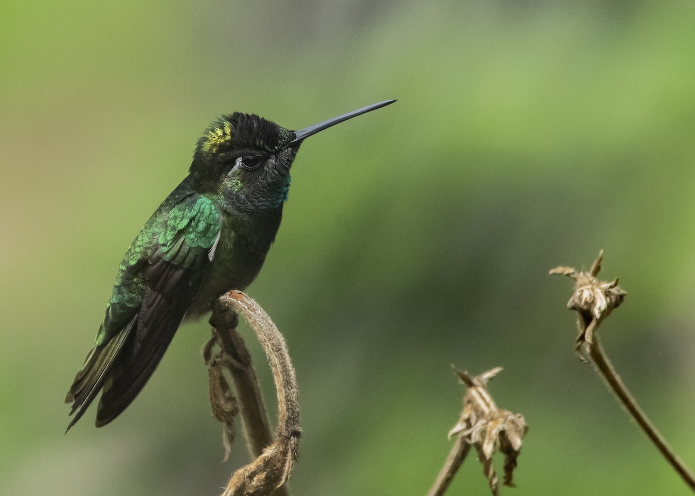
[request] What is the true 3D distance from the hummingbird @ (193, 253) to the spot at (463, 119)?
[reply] 11.4 cm
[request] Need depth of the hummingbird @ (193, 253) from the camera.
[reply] 26.3 cm
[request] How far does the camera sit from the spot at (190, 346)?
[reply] 30.6 cm
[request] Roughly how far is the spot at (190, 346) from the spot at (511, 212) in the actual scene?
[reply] 11.4 cm
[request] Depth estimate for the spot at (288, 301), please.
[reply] 31.7 cm
